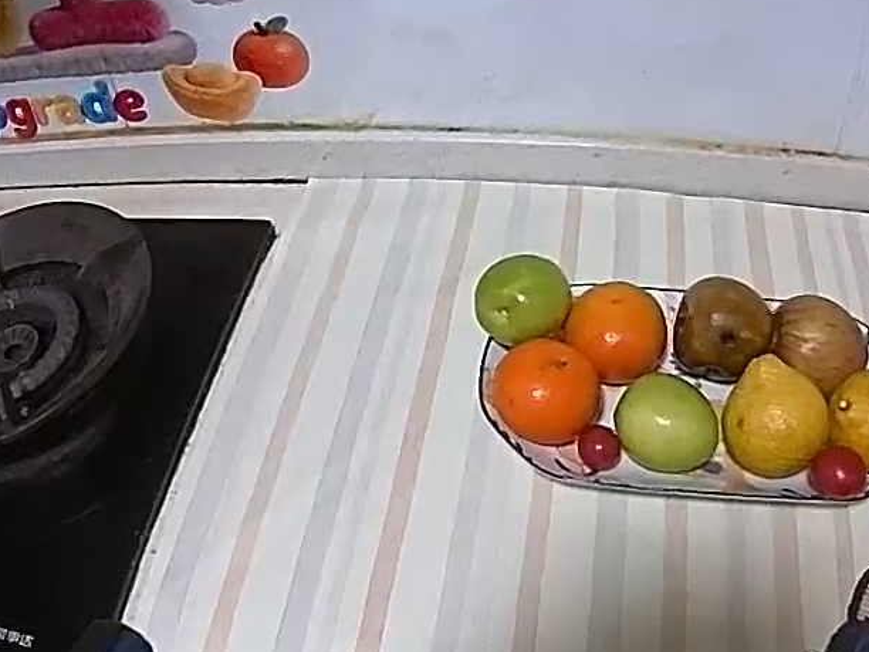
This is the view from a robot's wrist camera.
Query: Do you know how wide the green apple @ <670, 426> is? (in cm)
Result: 6.1 cm
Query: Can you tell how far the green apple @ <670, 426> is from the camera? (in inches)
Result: 18.5 in
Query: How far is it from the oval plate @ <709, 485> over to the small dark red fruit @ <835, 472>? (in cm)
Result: 7.3 cm
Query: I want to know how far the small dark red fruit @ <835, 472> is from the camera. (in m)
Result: 0.455 m
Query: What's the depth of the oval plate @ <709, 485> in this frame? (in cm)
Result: 48.3 cm
